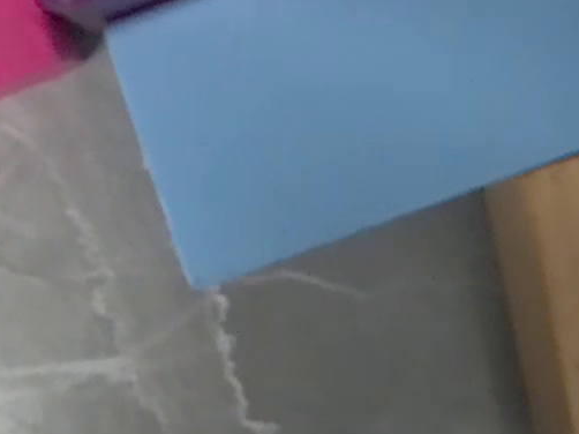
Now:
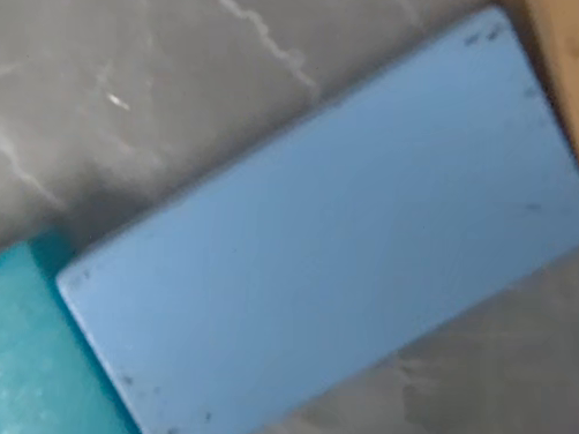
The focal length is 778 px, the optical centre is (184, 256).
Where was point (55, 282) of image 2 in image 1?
out of view
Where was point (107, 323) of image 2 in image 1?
out of view
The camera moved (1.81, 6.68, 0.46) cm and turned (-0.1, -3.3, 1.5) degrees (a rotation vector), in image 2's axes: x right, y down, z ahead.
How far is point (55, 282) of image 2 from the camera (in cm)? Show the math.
Match in image 1: out of view, so can't triangulate
Depth by eye ≈ 9.6 cm
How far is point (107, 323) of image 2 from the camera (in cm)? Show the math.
Match in image 1: out of view, so can't triangulate
Depth by eye ≈ 9.6 cm
